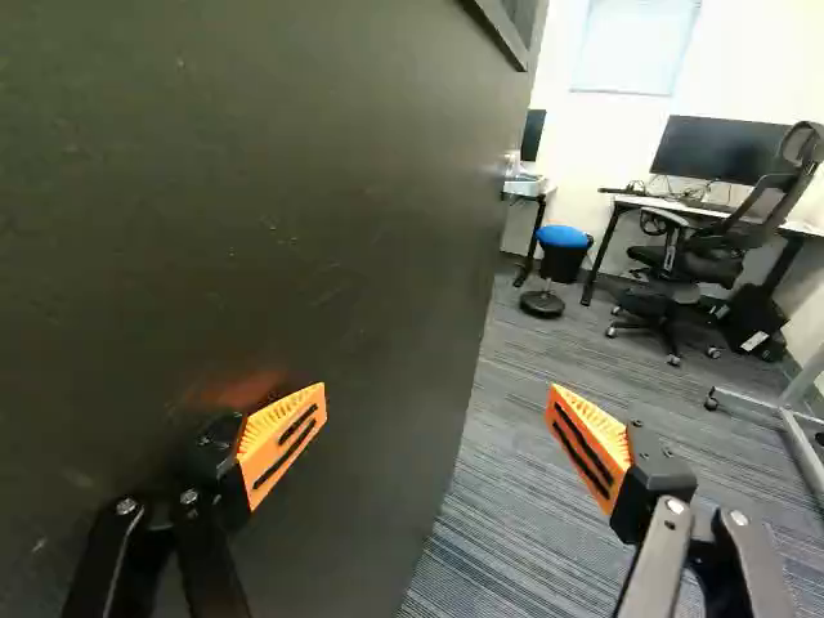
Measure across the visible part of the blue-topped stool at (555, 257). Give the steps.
Physical span ≈ 60.5 cm
Edges: (532, 313), (569, 226)
Apparent span = sqrt((569 - 532)^2 + (313 - 226)^2) = 95 px
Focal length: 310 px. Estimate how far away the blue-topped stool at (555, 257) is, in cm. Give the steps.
Depth = focal length * physical span / apparent span = 310 * 60.5 / 95 = 197.4 cm
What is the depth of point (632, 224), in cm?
251.7
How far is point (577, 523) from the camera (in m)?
1.008
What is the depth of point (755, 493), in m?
1.117
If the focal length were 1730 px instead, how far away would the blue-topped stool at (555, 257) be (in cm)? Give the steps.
Depth = focal length * physical span / apparent span = 1730 * 60.5 / 95 = 1101.7 cm
